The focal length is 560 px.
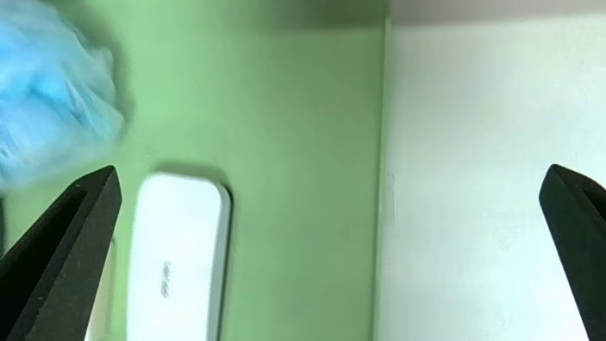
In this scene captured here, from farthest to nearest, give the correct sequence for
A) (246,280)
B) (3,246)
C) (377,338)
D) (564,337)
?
(3,246)
(246,280)
(377,338)
(564,337)

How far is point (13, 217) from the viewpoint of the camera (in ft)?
1.40

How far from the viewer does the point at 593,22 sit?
0.31m

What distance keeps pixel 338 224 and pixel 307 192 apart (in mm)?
28

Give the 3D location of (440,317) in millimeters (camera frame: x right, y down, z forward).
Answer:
(81, 86, 327)

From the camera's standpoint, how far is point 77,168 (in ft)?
1.34

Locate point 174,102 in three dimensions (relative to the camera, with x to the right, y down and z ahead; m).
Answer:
(-0.088, -0.046, 0.386)

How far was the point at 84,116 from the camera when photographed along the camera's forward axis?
348 mm

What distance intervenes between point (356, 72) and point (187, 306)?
179 mm

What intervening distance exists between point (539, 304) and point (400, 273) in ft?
0.26

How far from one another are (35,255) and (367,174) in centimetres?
26.3

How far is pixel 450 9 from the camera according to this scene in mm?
337

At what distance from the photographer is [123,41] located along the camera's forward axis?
40.0 centimetres

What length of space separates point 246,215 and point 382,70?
0.12 metres

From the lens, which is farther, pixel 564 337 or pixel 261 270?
pixel 261 270

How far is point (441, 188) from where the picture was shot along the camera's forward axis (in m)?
0.33

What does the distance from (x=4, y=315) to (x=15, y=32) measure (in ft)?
0.91

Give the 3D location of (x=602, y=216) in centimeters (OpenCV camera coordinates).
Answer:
(5.9, 0.9, 11.1)

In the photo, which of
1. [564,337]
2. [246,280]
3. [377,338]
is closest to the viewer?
[564,337]

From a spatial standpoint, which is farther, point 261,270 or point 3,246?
point 3,246

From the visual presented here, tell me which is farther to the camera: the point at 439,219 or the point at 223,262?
the point at 223,262

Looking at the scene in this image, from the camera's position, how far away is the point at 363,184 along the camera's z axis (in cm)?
34.4

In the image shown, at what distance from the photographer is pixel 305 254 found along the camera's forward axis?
35.3cm
